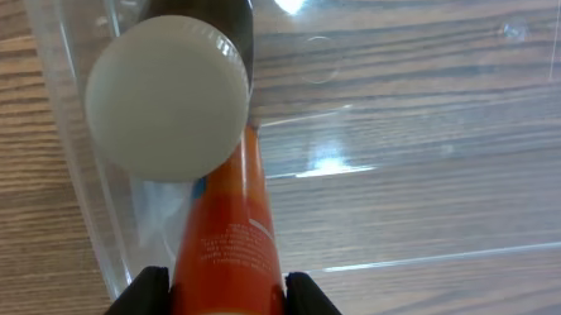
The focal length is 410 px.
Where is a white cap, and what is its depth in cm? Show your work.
Position in the image: (166, 100)
Endpoints: (159, 180), (175, 15)
Apparent size = sqrt((175 - 159)^2 + (180 - 15)^2) = 166 px
Physical size: about 2.9 cm
Distance from the camera = focal length * physical size / apparent size = 410 * 2.9 / 166 = 7.2 cm
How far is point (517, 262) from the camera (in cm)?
21.8
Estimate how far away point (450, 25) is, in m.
0.18
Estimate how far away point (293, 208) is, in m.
0.21
